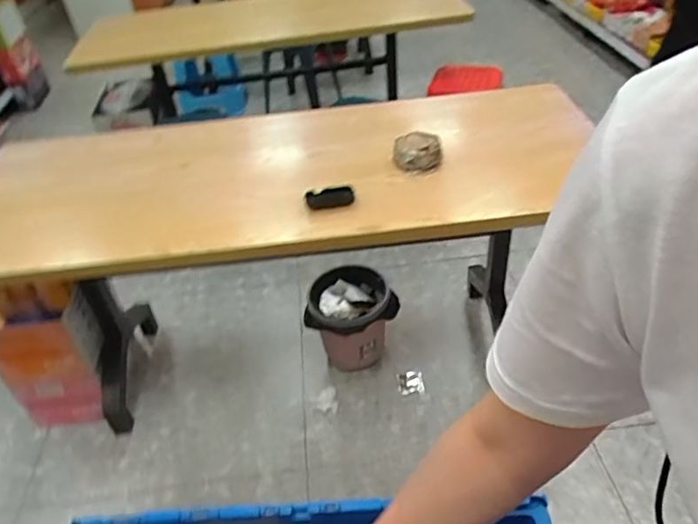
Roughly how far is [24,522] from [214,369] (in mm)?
626

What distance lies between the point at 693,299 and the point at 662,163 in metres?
0.057

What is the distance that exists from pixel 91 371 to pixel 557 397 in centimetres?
147.1

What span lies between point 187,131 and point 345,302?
65.8 cm

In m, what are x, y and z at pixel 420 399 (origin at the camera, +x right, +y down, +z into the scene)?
(0.219, 0.418, 1.642)

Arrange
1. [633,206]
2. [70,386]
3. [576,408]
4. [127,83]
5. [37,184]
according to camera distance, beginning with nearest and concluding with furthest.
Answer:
[633,206] < [576,408] < [37,184] < [70,386] < [127,83]

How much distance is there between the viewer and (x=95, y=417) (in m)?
1.564

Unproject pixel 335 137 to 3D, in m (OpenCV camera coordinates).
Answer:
(-0.035, -0.325, 1.416)

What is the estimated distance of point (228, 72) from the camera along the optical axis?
2.367 m

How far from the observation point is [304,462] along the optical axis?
149.1 cm

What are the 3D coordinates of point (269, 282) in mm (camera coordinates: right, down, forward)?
(-292, 76, 1993)

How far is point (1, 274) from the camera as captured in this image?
1088 millimetres

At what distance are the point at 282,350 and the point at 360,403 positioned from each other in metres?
0.354

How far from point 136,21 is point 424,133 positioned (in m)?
1.359

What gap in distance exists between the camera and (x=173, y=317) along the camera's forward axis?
1.921 meters

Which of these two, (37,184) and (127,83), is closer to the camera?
(37,184)

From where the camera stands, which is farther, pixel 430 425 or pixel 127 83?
pixel 127 83

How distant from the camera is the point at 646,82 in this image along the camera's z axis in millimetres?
233

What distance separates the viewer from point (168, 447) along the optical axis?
1543mm

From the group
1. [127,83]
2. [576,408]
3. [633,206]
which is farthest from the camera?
[127,83]

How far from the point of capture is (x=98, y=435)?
1.591 meters

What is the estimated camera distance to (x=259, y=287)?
202.2 cm

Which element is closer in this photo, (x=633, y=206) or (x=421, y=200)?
(x=633, y=206)
